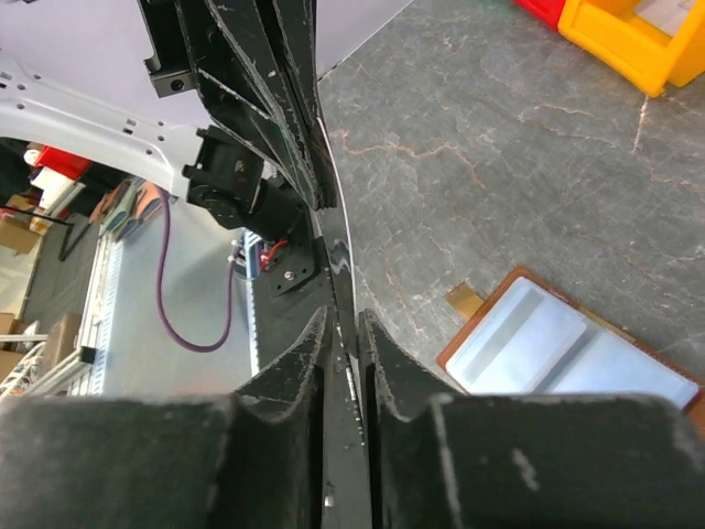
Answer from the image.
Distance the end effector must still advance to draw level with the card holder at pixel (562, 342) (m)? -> 0.064
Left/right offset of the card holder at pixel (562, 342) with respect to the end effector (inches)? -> 5.9 right
